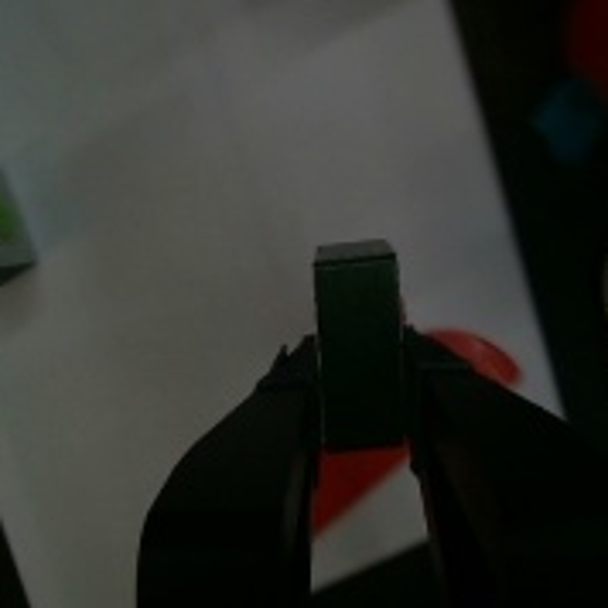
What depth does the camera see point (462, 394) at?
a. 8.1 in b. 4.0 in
b.
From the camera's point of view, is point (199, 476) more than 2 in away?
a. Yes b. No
a.
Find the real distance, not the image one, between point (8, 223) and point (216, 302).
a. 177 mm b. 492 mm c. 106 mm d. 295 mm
c.
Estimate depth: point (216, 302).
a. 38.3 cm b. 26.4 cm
b.
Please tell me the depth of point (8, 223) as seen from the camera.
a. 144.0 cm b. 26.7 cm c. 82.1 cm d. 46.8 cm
b.
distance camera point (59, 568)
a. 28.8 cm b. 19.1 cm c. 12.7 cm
a.
